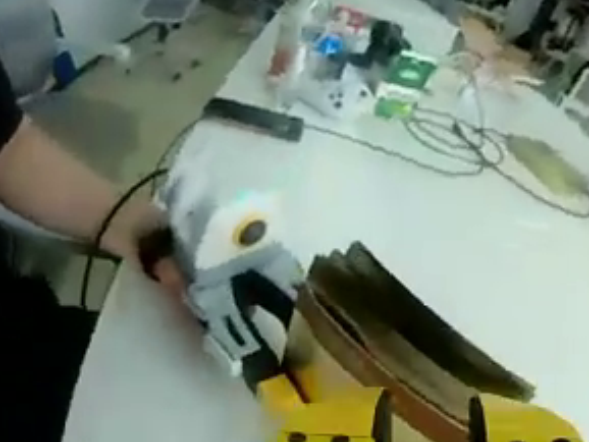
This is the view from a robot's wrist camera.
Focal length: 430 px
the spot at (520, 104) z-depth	1293 millimeters.
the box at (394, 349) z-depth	187 millimeters.
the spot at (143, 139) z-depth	2062 millimeters.
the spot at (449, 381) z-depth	170 millimeters.
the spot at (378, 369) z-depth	193 millimeters.
